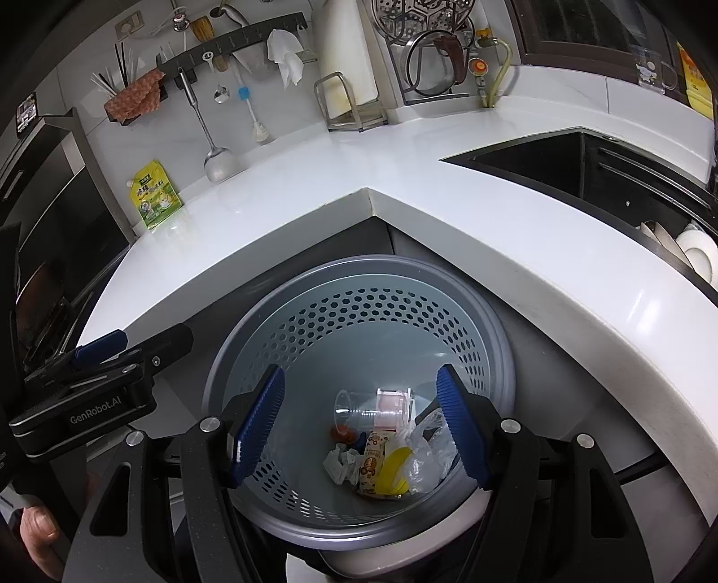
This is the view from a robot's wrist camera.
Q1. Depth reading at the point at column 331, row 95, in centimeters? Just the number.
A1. 58.2

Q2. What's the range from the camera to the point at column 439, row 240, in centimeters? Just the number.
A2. 20.3

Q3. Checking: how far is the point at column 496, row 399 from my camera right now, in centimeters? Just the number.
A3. 15.5

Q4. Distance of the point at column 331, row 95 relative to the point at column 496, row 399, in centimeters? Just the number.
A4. 77.8

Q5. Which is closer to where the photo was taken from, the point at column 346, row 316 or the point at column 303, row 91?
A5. point at column 346, row 316

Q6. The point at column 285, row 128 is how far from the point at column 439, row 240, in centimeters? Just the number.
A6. 71.4

